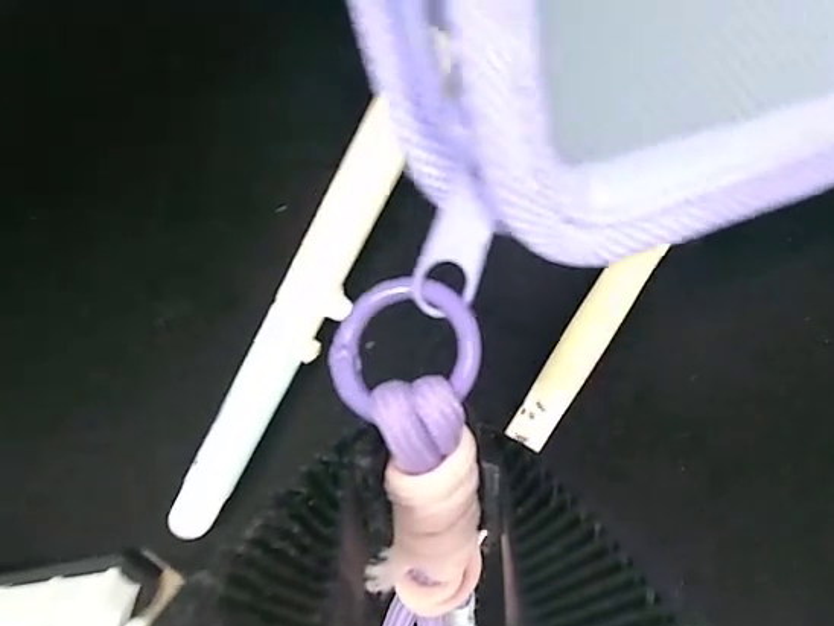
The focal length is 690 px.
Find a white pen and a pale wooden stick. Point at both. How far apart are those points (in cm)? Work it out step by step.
White pen: at (282, 366), depth ≈ 17.2 cm
Pale wooden stick: at (586, 343), depth ≈ 18.0 cm
Difference in the image plane ≈ 7.7 cm
Depth difference = 18.0 - 17.2 = 0.8 cm
Straight-line distance = sqrt(difference in the image plane^2 + depth difference^2) = sqrt(7.7^2 + 0.8^2) = 7.7 cm
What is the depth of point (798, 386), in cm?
19.5
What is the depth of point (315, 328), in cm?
17.1
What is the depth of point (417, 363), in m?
0.182
